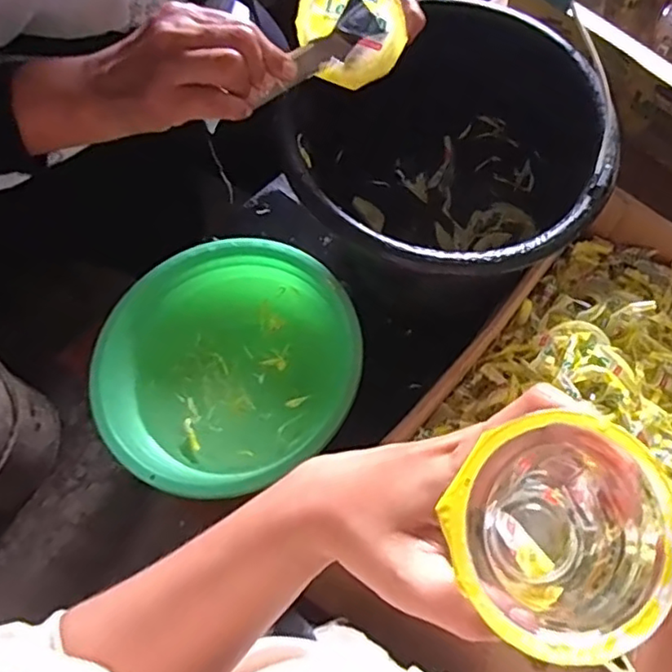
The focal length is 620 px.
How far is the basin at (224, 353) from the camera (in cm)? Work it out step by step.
Edges: (89, 367), (363, 367)
Real span ≈ 25.7 cm
Span in the image = 363 - 89 = 274 px
Distance from the camera = focal length · real span / span in the image = 620 · 25.7 / 274 = 58.2 cm
